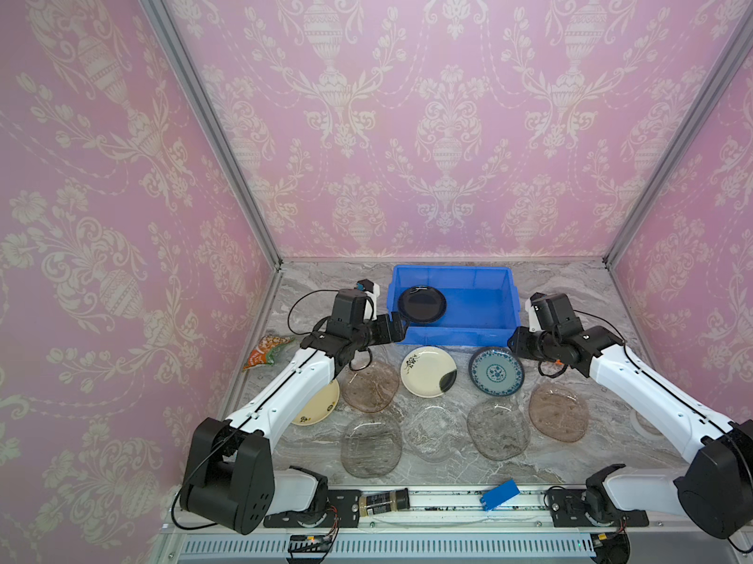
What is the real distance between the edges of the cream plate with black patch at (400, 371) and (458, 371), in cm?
15.7
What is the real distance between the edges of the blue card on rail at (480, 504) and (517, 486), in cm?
8.8
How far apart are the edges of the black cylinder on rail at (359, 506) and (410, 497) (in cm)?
10.7
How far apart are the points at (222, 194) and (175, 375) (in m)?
0.493
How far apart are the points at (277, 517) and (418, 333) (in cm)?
53.7
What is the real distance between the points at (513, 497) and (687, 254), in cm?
75.9
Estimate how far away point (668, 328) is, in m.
0.988
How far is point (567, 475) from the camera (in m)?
0.801
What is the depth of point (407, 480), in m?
0.794
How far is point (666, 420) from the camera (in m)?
0.469
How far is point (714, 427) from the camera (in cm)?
43.3
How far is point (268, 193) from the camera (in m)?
1.070
